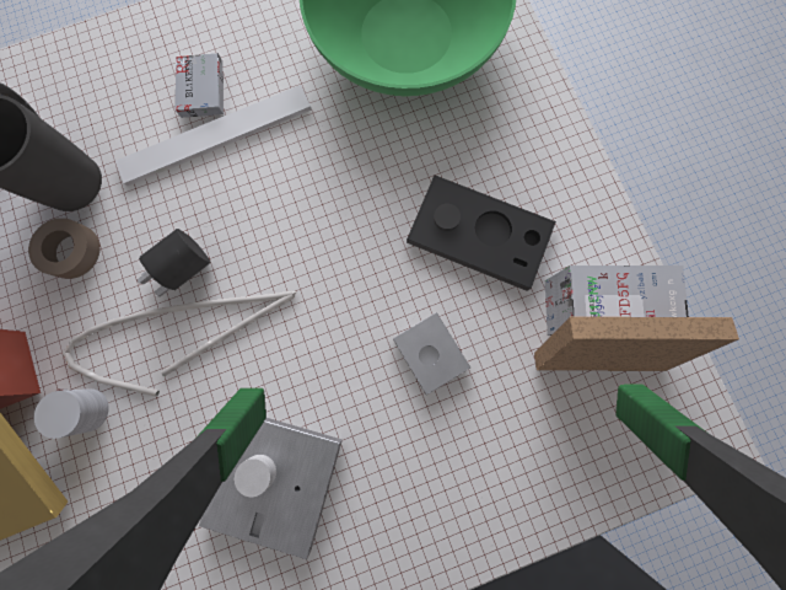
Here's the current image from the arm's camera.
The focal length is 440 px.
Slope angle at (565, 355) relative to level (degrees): 76 deg
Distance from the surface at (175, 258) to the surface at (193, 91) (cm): 19 centimetres
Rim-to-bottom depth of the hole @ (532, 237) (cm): 1 centimetre
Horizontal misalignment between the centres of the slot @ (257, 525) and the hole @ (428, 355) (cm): 21 centimetres
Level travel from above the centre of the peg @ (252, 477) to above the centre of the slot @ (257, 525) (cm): 4 centimetres
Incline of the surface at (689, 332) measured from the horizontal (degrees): 13 deg
